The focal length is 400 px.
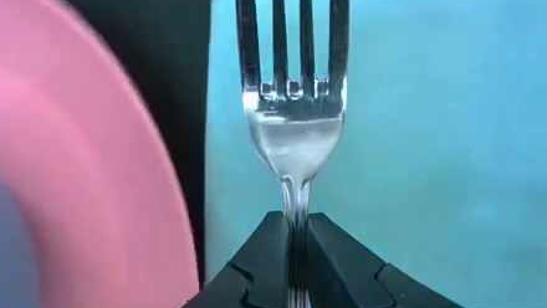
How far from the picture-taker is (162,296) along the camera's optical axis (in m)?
0.15

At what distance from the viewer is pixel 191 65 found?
0.15m

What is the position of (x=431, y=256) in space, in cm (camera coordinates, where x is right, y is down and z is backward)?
(5.0, 3.3, -12.9)

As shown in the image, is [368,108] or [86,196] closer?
[368,108]

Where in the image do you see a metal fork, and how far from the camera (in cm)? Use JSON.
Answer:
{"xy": [296, 133], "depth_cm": 10.3}

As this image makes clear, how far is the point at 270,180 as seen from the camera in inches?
5.67

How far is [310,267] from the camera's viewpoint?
9.3cm

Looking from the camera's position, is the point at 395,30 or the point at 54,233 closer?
the point at 395,30

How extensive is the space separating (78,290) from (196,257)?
6.3 centimetres

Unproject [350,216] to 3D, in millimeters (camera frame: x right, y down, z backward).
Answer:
(26, 21, -136)

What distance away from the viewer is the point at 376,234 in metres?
0.13

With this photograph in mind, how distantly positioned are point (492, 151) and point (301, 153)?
59 millimetres

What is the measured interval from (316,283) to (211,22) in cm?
10.1

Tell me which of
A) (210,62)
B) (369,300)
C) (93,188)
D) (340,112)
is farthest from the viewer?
(93,188)

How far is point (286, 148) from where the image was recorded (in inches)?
4.07

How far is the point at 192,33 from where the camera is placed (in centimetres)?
15.4

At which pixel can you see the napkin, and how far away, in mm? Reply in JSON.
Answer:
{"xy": [455, 130], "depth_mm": 122}

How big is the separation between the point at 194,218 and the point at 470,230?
0.10m

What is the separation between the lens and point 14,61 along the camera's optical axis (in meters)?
0.17
